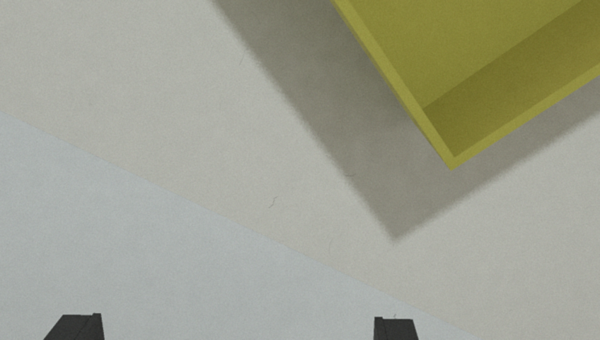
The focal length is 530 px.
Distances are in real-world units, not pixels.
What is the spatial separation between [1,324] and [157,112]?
107mm

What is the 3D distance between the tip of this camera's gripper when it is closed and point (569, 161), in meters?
0.123

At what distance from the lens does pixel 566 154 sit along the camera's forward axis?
0.179 m

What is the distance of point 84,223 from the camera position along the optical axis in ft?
0.617

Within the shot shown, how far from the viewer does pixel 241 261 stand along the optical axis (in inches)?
7.60

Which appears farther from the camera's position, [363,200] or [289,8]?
[363,200]

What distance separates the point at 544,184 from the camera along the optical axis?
0.182 meters

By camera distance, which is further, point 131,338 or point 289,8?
point 131,338

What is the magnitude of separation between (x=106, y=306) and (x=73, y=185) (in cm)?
4.9

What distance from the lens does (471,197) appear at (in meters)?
0.184

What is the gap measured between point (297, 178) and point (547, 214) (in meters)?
0.089

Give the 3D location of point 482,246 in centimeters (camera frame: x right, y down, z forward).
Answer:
(6.6, 2.7, 19.0)

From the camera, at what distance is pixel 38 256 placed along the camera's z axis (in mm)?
193

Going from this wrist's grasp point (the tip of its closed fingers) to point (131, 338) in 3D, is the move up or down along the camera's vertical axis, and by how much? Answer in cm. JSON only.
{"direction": "down", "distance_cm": 1.9}

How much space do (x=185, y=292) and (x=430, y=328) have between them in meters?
0.094

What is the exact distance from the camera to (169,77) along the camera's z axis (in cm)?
17.0

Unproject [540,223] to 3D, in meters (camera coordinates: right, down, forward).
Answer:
(0.085, 0.019, 0.187)

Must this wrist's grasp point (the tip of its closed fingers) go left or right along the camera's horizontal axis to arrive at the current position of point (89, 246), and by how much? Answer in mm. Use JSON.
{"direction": "left", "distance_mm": 59}

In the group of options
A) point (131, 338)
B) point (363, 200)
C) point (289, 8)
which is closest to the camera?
point (289, 8)

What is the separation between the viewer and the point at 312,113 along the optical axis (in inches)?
6.86

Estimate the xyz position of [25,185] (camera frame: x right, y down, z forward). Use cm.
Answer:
(-9.5, 0.6, 18.3)

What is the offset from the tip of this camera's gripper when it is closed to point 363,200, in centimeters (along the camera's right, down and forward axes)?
(3.9, -3.5, 4.0)

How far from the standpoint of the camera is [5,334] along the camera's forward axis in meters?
0.204

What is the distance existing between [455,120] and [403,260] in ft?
0.216

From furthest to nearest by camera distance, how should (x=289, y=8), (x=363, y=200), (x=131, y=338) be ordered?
(x=131, y=338) → (x=363, y=200) → (x=289, y=8)

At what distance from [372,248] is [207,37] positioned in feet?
0.303
